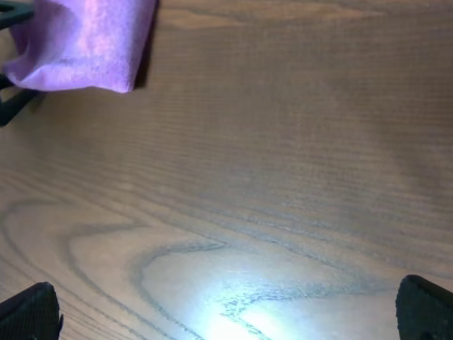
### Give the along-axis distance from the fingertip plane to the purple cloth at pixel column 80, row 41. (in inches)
11.6 in

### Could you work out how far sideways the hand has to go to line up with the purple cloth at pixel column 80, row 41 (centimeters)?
13.9 cm left

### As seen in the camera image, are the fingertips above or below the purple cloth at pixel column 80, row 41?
below

